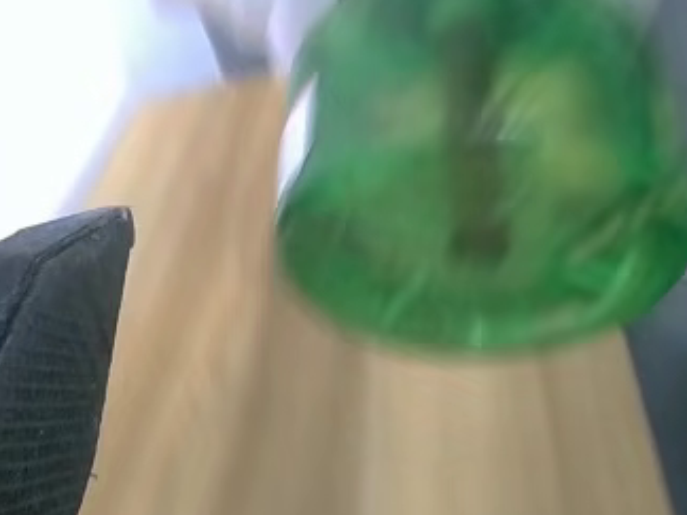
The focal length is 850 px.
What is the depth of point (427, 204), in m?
0.094
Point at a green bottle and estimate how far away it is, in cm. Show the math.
Pixel: (437, 238)
Opposite edges: (283, 145), (681, 145)
Span in the image = 681 - 283 = 398 px
Actual span ~ 4.6 cm
Depth = focal length * actual span / span in the image = 850 * 4.6 / 398 = 9.8 cm
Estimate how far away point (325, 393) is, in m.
0.336
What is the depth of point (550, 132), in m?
0.092
